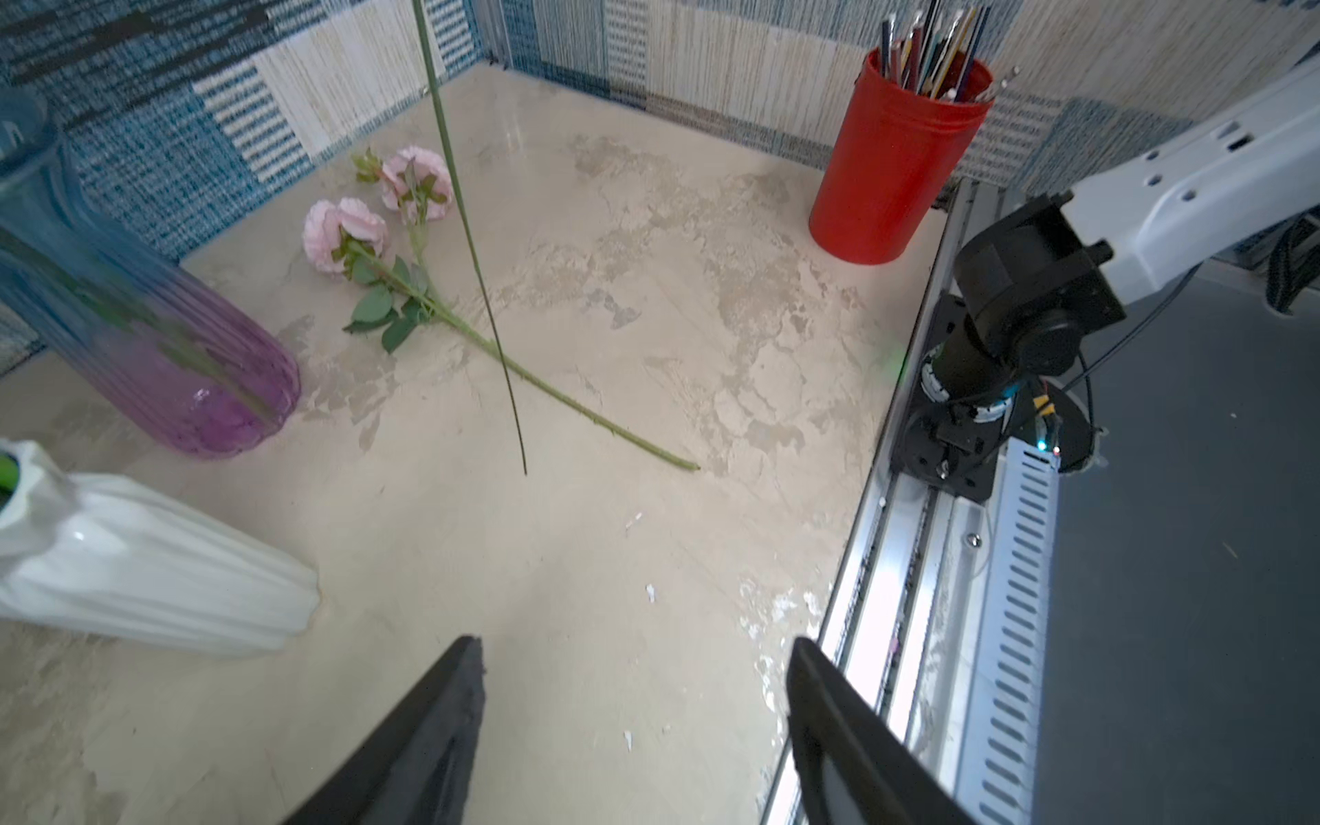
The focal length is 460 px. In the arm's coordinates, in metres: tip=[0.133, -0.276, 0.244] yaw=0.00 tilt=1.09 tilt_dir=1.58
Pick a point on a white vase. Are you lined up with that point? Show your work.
White vase: pixel (117, 562)
Spot straight below the gripper: (648, 720)
Error right in the image ~ -0.223 m
Error up in the image ~ 0.047 m
Image right, in the arm's axes = (cos(yaw), sin(yaw)) = (cos(0.00), sin(0.00)) = (1.000, 0.000)
Image up, in the arm's axes = (-sin(yaw), cos(yaw)) = (0.000, 1.000)
Move = error right * image right + error up * image up = -0.223 * (1.000, 0.000) + 0.047 * (0.000, 1.000) = (-0.223, 0.047) m
New position = tip + move = (0.133, -0.276) + (-0.223, 0.047) = (-0.090, -0.229) m
Distance to move = sqrt((-0.223)**2 + 0.047**2) = 0.228 m
Lined up (within 0.02 m)? 0.228 >= 0.02, so no
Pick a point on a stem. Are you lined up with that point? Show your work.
Stem: pixel (428, 302)
Spot straight below the gripper: (648, 720)
Error right in the image ~ -0.206 m
Error up in the image ~ 0.318 m
Image right, in the arm's axes = (cos(yaw), sin(yaw)) = (cos(0.00), sin(0.00)) = (1.000, 0.000)
Image up, in the arm's axes = (-sin(yaw), cos(yaw)) = (0.000, 1.000)
Move = error right * image right + error up * image up = -0.206 * (1.000, 0.000) + 0.318 * (0.000, 1.000) = (-0.206, 0.318) m
New position = tip + move = (0.133, -0.276) + (-0.206, 0.318) = (-0.073, 0.042) m
Distance to move = sqrt((-0.206)**2 + 0.318**2) = 0.379 m
Lined up (within 0.02 m)? 0.379 >= 0.02, so no
